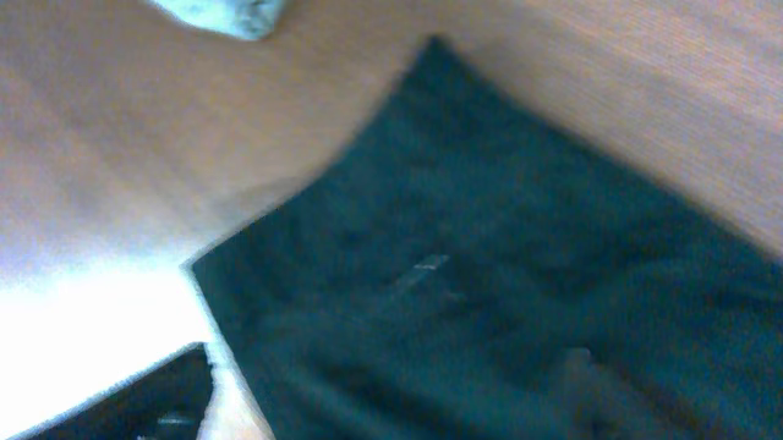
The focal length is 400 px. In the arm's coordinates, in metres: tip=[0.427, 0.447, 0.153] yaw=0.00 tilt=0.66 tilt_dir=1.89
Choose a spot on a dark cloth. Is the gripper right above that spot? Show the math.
Dark cloth: pixel (477, 251)
Spot straight below the gripper: (449, 323)
Offset right in the picture ~ 0.019 m
Offset up in the picture ~ 0.044 m
Picture right, in the arm's axes = (cos(yaw), sin(yaw)) = (cos(0.00), sin(0.00)) = (1.000, 0.000)
Picture up, in the arm's axes = (-sin(yaw), cos(yaw)) = (0.000, 1.000)
Move = offset right * picture right + offset up * picture up = 0.019 * (1.000, 0.000) + 0.044 * (0.000, 1.000) = (0.019, 0.044) m
New position = tip + move = (0.427, 0.447) + (0.019, 0.044) = (0.446, 0.491) m
Length of the move = sqrt(0.019**2 + 0.044**2) = 0.048 m
Lined up (within 0.02 m)? 0.048 >= 0.02, so no
